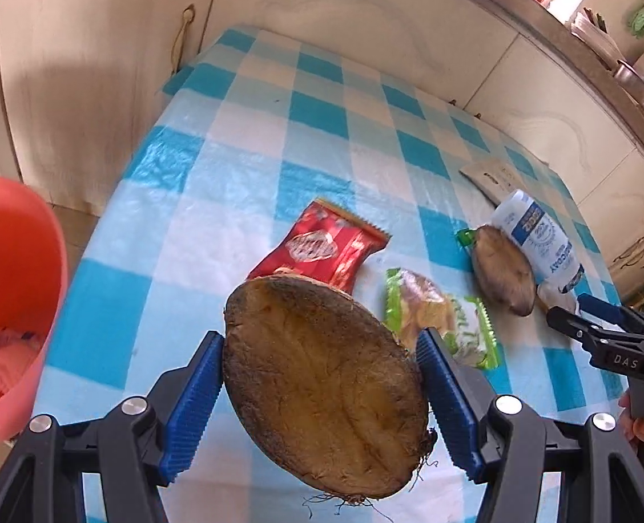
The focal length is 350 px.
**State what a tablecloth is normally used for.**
Covering and protecting a table

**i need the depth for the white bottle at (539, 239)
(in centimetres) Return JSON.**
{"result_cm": 24.4}

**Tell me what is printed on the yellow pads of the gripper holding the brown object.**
The pads on that gripper are blue, not yellow, and no print is visible on them.

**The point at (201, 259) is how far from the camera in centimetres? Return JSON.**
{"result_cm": 17.2}

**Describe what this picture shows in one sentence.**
A black gripper with blue pads holds a brown, cut root-like object above a table with a checked cloth, where snack packets and a white cylindrical item also lie.

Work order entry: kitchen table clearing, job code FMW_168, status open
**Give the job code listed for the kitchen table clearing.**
The job code is FMW_168.

